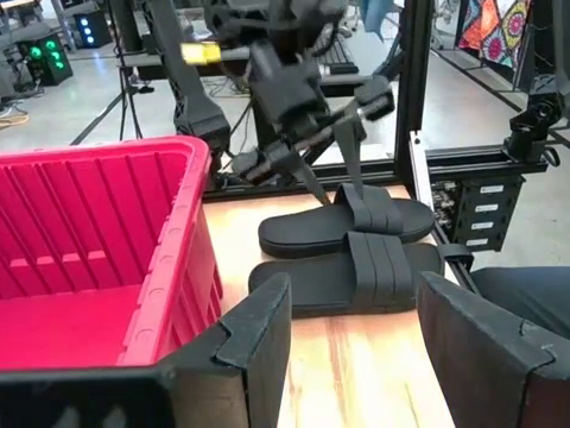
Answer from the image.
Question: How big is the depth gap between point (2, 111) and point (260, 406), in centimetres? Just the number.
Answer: 390.3

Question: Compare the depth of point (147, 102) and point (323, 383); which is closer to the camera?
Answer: point (323, 383)

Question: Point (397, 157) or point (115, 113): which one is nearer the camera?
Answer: point (397, 157)

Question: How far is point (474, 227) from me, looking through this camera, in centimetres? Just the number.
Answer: 75.9

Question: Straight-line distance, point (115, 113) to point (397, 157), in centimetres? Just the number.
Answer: 363.5

